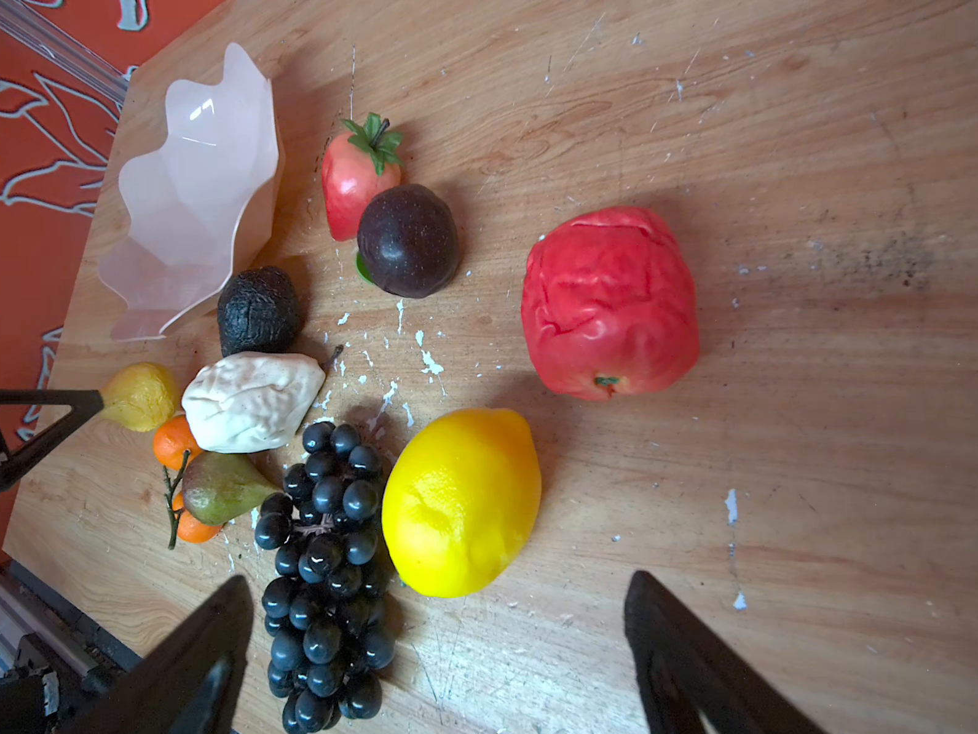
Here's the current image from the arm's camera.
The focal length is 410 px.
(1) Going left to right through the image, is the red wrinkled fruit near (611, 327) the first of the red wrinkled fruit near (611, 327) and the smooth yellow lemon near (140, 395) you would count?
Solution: no
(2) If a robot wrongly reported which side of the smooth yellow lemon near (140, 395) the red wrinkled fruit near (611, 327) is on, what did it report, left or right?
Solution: left
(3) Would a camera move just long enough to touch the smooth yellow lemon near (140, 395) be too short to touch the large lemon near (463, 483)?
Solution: no
